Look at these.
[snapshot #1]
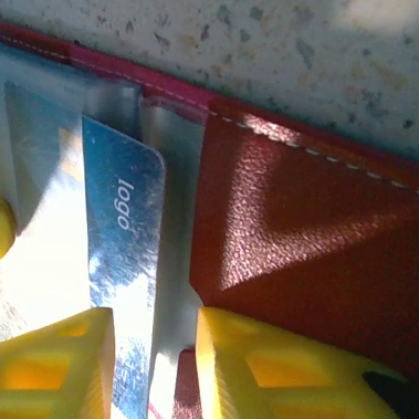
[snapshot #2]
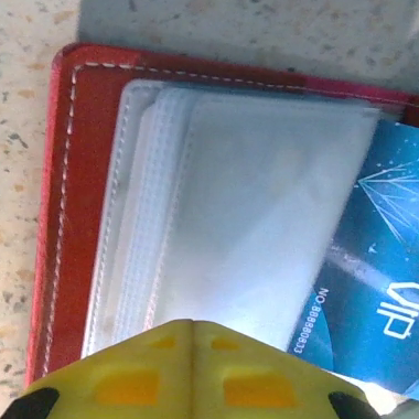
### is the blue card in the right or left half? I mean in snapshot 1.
left

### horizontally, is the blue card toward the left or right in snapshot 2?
right

